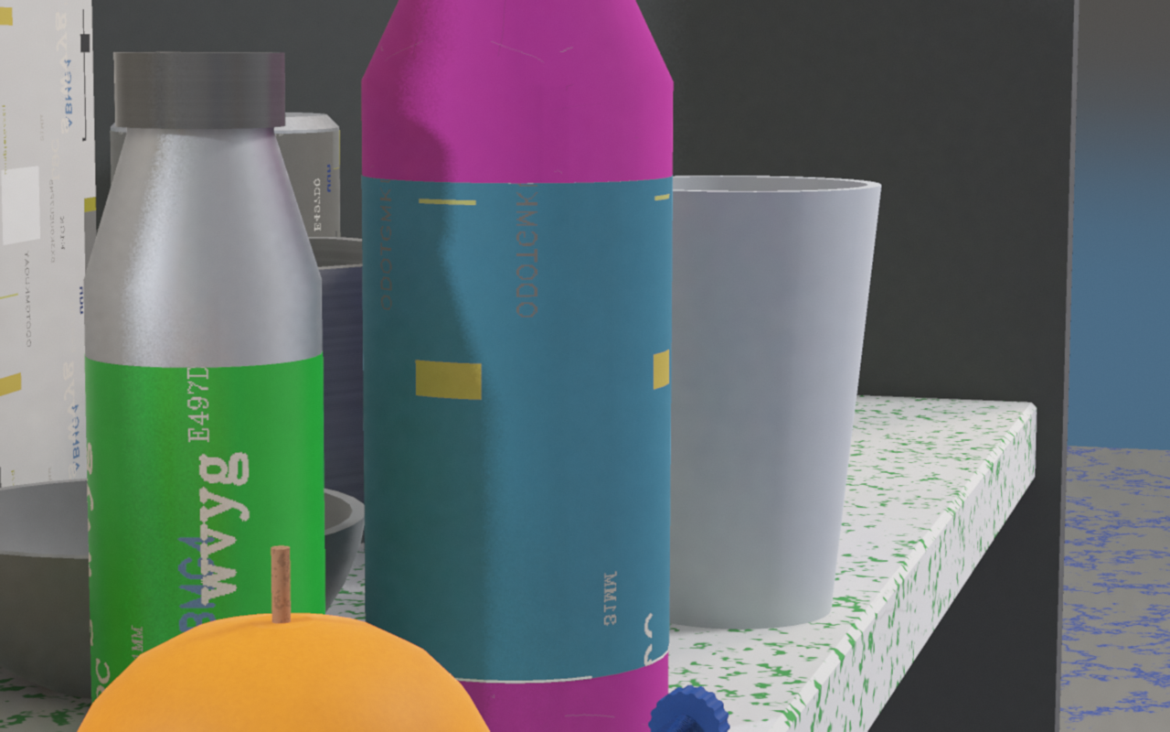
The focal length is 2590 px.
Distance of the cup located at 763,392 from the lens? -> Roughly 587 mm.
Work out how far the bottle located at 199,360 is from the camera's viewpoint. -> Around 446 mm.
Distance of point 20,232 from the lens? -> I'd estimate 607 mm.
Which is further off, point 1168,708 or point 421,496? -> That's point 1168,708.
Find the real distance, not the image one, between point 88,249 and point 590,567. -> Estimated: 213 mm.
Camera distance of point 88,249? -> Estimated at 647 mm.
